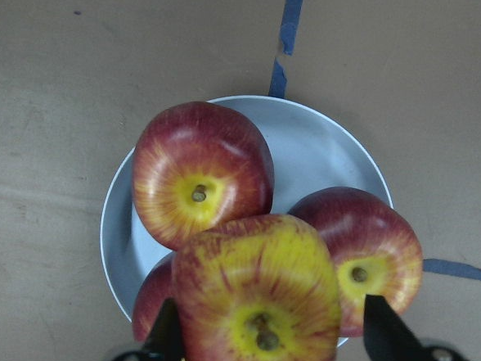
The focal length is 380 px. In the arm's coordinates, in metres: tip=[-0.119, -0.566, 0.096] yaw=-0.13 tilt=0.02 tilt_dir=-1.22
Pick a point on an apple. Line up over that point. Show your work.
Apple: at (259, 295)
Where the gripper would land: (272, 312)
Gap right in the image ≈ -0.006 m
Gap up in the image ≈ 0.020 m
Image right, in the arm's axes = (cos(yaw), sin(yaw)) = (cos(-0.13), sin(-0.13)) = (0.992, -0.130)
Image up, in the arm's axes = (-sin(yaw), cos(yaw)) = (0.130, 0.992)
Move = gap right * image right + gap up * image up = -0.006 * (0.992, -0.130) + 0.020 * (0.130, 0.992) = (-0.003, 0.021) m
Target = tip + move = (-0.119, -0.566) + (-0.003, 0.021) = (-0.122, -0.545) m
Length of the move = sqrt((-0.003)^2 + 0.021^2) = 0.021 m
Lined up to begin with (within 0.02 m)? 0.021 >= 0.02, so no
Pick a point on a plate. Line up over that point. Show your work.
Plate: at (325, 154)
Where the gripper would land: (272, 312)
Gap right in the image ≈ 0.041 m
Gap up in the image ≈ 0.060 m
Image right, in the arm's axes = (cos(yaw), sin(yaw)) = (cos(-0.13), sin(-0.13)) = (0.992, -0.130)
Image up, in the arm's axes = (-sin(yaw), cos(yaw)) = (0.130, 0.992)
Move = gap right * image right + gap up * image up = 0.041 * (0.992, -0.130) + 0.060 * (0.130, 0.992) = (0.048, 0.054) m
Target = tip + move = (-0.119, -0.566) + (0.048, 0.054) = (-0.071, -0.512) m
Length of the move = sqrt(0.048^2 + 0.054^2) = 0.072 m
Lined up to begin with (within 0.02 m)? 0.072 >= 0.02, so no
